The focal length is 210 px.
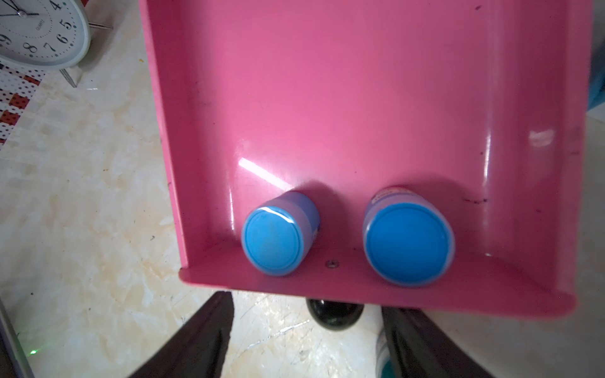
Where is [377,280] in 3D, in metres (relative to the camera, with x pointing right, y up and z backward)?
(0.033, -0.039, -0.095)

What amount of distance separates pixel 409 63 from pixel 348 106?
0.110ft

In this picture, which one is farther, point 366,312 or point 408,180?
point 366,312

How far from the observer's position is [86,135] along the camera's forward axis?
10.33 inches

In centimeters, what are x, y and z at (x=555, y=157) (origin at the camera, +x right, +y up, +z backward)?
(9.0, 1.0, -7.5)

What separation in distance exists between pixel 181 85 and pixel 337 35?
0.088 metres

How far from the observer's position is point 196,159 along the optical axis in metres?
0.125

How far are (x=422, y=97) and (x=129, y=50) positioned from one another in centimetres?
34.4

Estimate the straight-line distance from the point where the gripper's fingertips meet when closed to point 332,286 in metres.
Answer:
0.015

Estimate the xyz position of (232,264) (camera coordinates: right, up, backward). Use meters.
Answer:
(-0.040, -0.040, -0.116)

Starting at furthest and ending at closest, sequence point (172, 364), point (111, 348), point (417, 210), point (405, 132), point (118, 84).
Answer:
point (118, 84) > point (111, 348) > point (405, 132) > point (417, 210) > point (172, 364)

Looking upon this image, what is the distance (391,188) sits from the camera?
4.29 inches

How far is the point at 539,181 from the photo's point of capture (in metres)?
0.082

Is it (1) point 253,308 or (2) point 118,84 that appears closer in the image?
(1) point 253,308

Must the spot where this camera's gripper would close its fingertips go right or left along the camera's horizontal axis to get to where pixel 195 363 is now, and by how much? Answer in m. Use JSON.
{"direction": "left", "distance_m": 0.036}

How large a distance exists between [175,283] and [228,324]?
126mm

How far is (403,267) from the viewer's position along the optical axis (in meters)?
0.085

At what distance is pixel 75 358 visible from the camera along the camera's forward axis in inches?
8.13

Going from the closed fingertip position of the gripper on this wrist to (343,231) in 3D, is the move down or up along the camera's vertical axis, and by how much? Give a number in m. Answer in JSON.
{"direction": "up", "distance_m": 0.026}

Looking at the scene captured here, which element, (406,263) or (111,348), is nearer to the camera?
(406,263)

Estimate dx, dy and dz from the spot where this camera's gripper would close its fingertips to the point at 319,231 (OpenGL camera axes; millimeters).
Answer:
(9, 26, -29)

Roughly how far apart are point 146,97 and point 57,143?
154mm

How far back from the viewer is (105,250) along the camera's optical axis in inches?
8.62

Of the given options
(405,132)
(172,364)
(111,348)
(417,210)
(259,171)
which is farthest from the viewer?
(111,348)

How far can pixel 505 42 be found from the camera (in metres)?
0.090

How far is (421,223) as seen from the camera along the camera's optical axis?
0.271ft

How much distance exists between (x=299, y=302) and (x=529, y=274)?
0.412ft
